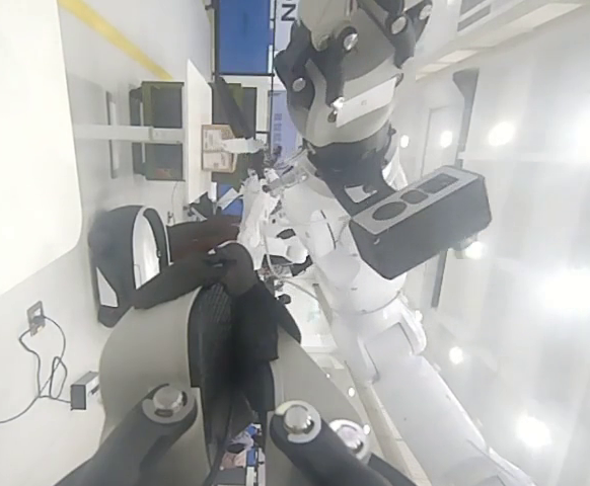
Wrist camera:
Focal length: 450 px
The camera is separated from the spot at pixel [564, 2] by 523 cm.
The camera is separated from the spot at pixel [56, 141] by 56 cm.
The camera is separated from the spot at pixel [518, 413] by 500 cm.
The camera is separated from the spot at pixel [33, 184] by 50 cm.
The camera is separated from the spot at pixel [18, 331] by 153 cm.
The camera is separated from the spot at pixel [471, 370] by 564 cm.
